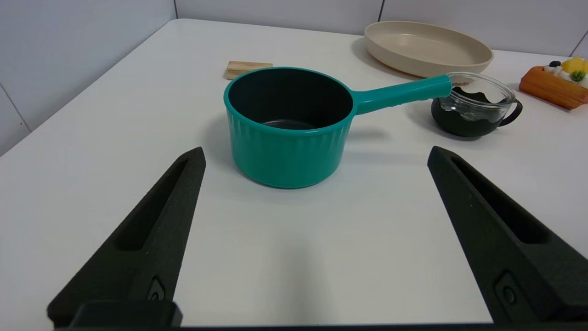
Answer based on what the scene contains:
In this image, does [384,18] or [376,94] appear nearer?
[376,94]

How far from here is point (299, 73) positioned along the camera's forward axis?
293 millimetres

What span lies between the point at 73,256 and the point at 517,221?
0.240 m

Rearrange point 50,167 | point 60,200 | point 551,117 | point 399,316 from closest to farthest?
1. point 399,316
2. point 60,200
3. point 50,167
4. point 551,117

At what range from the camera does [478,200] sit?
88 millimetres

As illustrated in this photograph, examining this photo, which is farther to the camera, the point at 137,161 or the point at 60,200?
the point at 137,161

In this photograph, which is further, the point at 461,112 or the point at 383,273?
the point at 461,112

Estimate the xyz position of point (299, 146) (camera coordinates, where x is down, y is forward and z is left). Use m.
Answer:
(-0.017, 0.221, -0.001)

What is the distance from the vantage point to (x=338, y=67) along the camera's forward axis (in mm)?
460

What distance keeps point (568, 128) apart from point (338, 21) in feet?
1.377

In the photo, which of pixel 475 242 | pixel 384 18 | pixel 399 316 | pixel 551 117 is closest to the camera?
pixel 475 242

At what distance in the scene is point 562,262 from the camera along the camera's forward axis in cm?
6.8

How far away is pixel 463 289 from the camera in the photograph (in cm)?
19.6

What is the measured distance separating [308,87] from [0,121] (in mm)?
283

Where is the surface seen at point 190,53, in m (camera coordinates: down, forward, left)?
(-0.182, 0.461, 0.169)

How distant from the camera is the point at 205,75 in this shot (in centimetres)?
40.4

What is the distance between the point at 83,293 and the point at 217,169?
0.680 feet

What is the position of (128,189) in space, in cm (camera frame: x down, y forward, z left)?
(1.6, 24.0, 13.8)

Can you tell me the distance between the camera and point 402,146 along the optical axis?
0.316 m

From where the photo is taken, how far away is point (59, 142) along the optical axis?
27.6 cm

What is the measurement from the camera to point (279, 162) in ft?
0.763

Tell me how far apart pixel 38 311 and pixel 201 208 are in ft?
0.355
